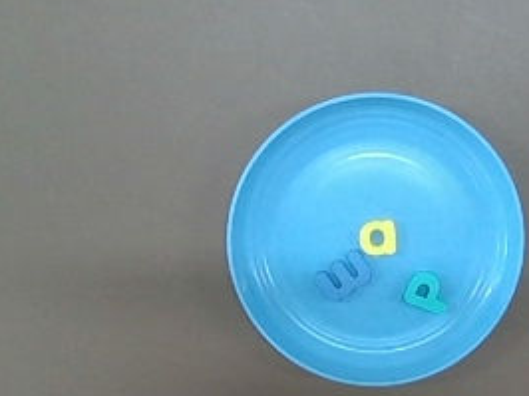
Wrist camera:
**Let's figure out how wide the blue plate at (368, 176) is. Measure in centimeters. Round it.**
20 centimeters.

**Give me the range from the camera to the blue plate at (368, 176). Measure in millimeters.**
523 millimeters.

